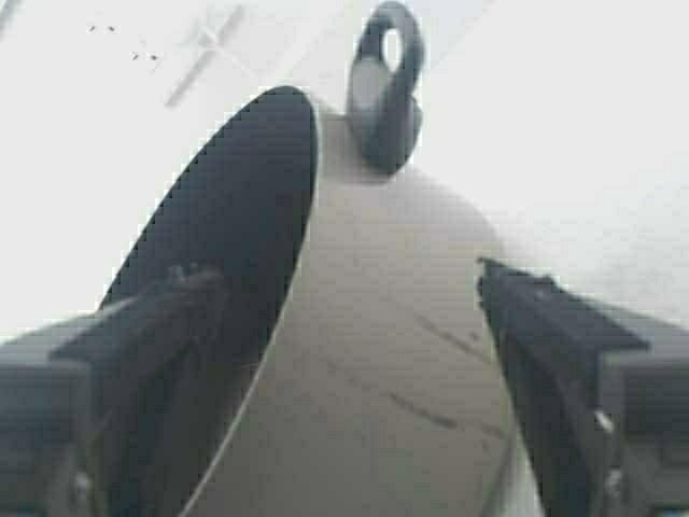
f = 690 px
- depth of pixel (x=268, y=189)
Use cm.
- roughly 40.9 cm
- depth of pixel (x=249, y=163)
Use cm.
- roughly 39.8 cm
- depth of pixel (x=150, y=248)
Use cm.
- roughly 41.6 cm
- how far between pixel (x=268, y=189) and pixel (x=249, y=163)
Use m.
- roughly 0.020 m
